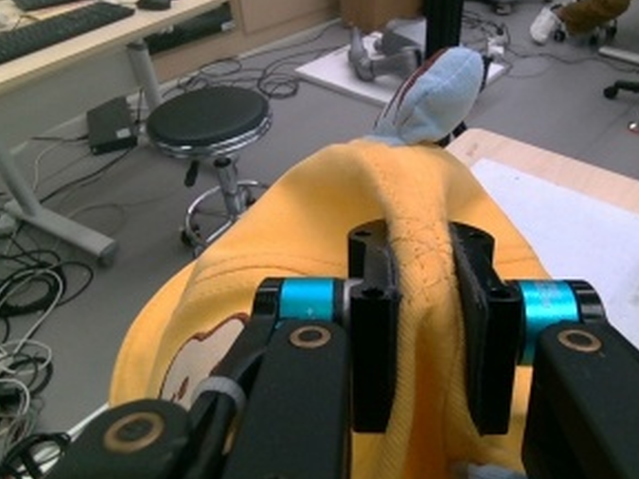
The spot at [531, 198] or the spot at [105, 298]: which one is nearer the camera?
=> the spot at [531, 198]
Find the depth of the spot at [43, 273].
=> approximately 1.56 meters
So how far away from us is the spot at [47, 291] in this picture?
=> approximately 1.51 meters
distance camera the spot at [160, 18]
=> approximately 1.37 meters
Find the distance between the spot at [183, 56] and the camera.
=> approximately 2.56 meters
